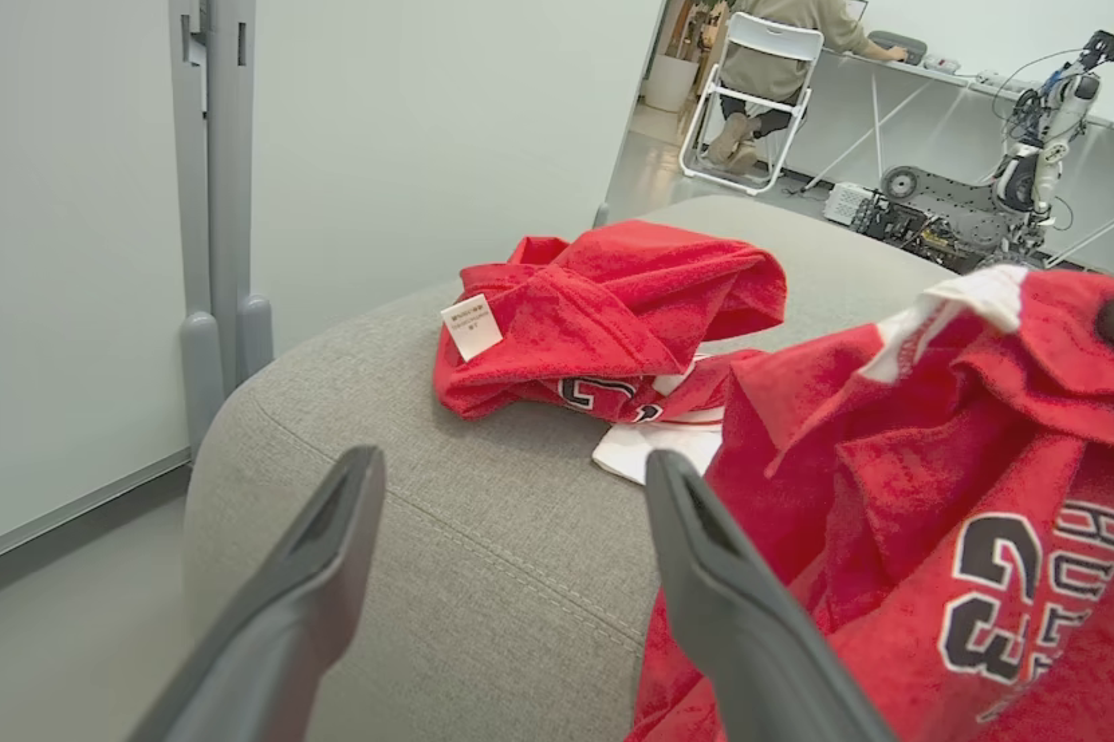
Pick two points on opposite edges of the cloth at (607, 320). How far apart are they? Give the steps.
True size: about 15.2 cm
Edge pixels: (494, 318), (772, 325)
Size in the image = sqrt((772 - 494)^2 + (325 - 318)^2) = 278 px
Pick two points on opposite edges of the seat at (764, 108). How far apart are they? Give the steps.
True size: about 48.5 cm
Edge pixels: (704, 85), (801, 122)
Size in the image = sqrt((801 - 704)^2 + (122 - 85)^2) = 104 px
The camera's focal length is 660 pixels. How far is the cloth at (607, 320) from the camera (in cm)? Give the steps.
Distance from the camera = focal length * true size / size in the image = 660 * 15.2 / 278 = 36.1 cm
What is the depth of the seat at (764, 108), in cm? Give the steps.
Distance from the camera = focal length * true size / size in the image = 660 * 48.5 / 104 = 307.8 cm
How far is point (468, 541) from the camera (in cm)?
33.5
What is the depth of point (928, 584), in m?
0.146
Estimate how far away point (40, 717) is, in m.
0.521
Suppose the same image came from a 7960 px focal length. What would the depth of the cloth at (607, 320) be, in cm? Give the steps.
Distance from the camera = focal length * true size / size in the image = 7960 * 15.2 / 278 = 435.2 cm
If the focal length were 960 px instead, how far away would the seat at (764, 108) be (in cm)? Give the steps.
Distance from the camera = focal length * true size / size in the image = 960 * 48.5 / 104 = 447.7 cm
